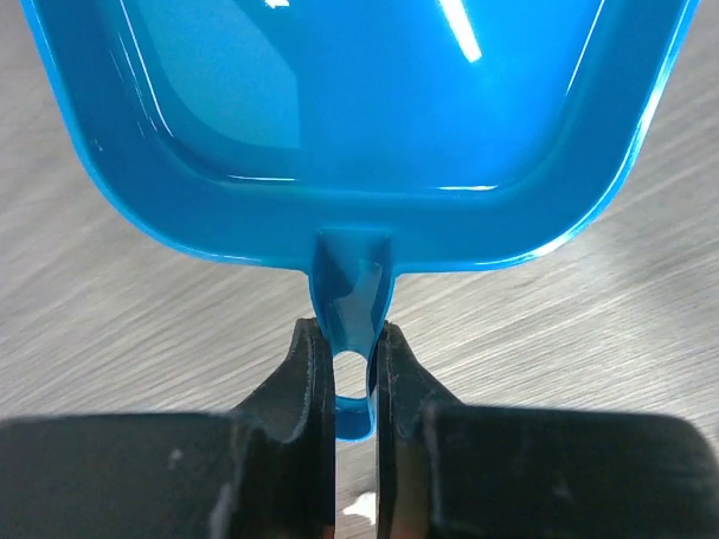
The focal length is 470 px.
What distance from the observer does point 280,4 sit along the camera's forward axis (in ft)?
0.351

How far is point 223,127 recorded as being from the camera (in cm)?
11.9

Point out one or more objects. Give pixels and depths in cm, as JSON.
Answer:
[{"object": "blue dustpan", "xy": [354, 106], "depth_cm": 11.7}]

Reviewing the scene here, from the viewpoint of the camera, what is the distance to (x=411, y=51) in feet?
0.369

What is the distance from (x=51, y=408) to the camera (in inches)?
9.30

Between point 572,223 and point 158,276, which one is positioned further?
point 158,276

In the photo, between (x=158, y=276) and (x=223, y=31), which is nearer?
(x=223, y=31)

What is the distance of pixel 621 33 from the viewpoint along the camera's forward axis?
99 mm

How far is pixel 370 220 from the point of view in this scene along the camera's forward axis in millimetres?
117

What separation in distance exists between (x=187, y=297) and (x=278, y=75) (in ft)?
0.369

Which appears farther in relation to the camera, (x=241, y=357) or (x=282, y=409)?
(x=241, y=357)

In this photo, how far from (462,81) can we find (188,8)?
0.066m

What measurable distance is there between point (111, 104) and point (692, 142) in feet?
0.547

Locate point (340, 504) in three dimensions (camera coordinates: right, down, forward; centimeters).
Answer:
(-1.0, 13.0, 25.5)

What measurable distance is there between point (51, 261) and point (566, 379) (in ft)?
0.728

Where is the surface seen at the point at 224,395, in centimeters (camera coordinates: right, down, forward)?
(-6.4, 6.0, 22.0)

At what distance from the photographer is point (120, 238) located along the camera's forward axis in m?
0.183

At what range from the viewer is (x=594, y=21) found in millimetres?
106
